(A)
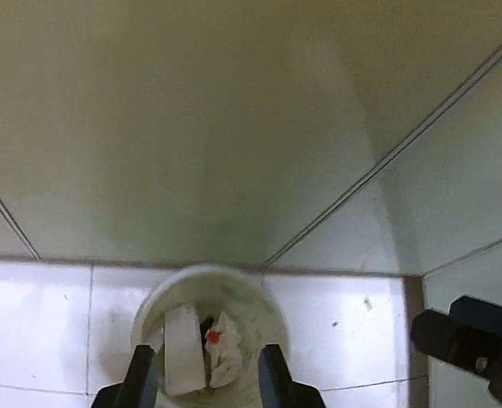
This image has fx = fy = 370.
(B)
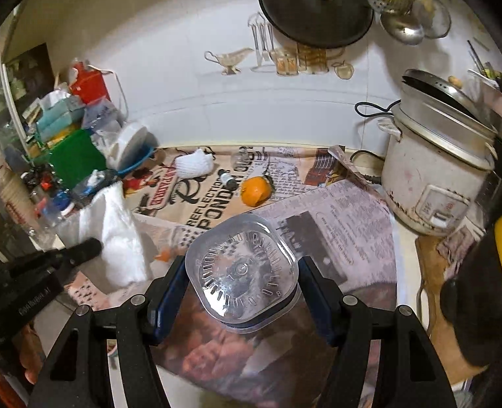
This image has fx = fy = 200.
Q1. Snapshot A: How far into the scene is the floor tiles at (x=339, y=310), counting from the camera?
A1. 0.629 meters

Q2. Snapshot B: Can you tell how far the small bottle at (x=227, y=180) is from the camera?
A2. 0.472 meters

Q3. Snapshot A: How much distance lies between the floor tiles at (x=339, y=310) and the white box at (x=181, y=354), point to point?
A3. 0.316 meters

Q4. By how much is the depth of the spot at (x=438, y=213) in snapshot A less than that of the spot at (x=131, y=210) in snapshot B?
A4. 0.080 meters

